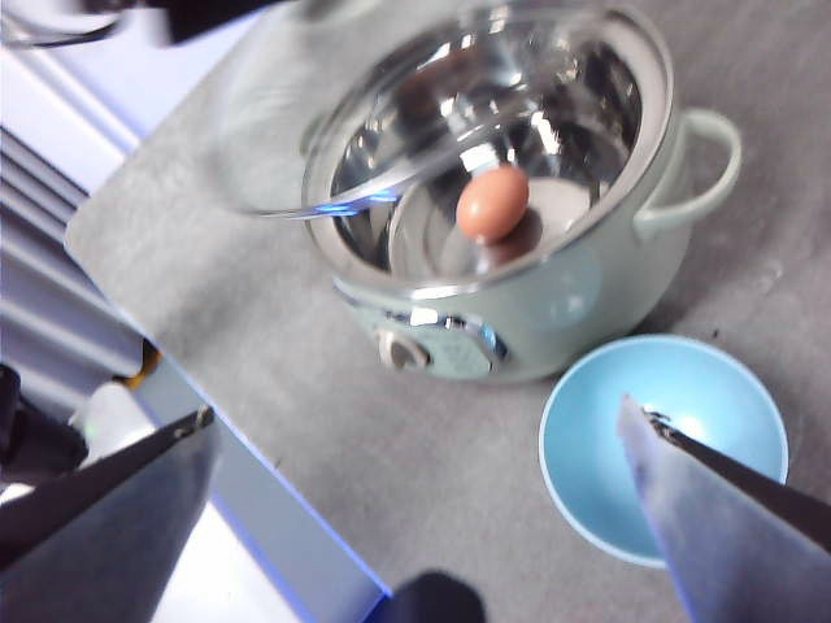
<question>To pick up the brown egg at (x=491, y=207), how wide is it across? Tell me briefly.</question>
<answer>About 4.4 cm, judging by the image.</answer>
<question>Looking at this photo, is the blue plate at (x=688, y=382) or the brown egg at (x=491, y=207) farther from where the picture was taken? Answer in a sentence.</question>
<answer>The brown egg is farther.</answer>
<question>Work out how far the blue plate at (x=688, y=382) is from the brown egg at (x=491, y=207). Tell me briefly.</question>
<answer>Just about 16.3 cm.</answer>
